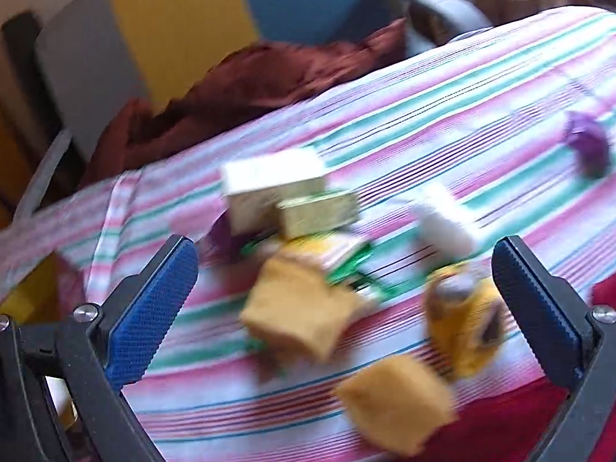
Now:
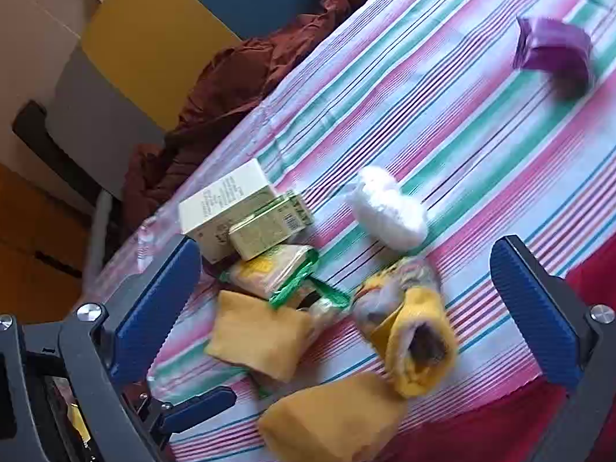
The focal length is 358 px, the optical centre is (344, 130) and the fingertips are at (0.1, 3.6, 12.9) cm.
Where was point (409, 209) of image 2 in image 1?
[473, 223]
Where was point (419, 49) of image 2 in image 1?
[472, 108]
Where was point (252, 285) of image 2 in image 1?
[304, 260]
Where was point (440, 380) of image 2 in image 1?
[485, 365]
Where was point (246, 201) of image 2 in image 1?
[299, 183]
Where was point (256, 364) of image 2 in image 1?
[305, 335]
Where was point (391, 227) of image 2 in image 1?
[456, 235]
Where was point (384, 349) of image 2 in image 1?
[458, 327]
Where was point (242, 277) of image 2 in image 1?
[286, 252]
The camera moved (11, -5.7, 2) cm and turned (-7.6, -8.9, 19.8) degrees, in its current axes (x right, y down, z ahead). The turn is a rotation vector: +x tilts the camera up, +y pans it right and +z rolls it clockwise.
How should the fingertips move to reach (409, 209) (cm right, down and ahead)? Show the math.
Same point in image 1: (473, 223)
Lens distortion: too large to triangulate
Estimated depth: about 22.5 cm
Right of the camera: about 4.2 cm
Down from the camera: about 5.1 cm
Offset = (right, down, depth) - fingertips = (4.2, 5.1, 22.5) - (0.1, 3.6, 12.9) = (4.1, 1.5, 9.6) cm
Is that point where the fingertips would close? no
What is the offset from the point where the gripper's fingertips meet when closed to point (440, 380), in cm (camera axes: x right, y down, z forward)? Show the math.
Same point in image 1: (485, 365)
Lens distortion: too large to triangulate
Estimated depth: about 17.0 cm
Right of the camera: about 5.8 cm
Down from the camera: about 14.9 cm
Offset = (right, down, depth) - fingertips = (5.8, 14.9, 17.0) - (0.1, 3.6, 12.9) = (5.7, 11.3, 4.1) cm
Is that point where the fingertips would close? no
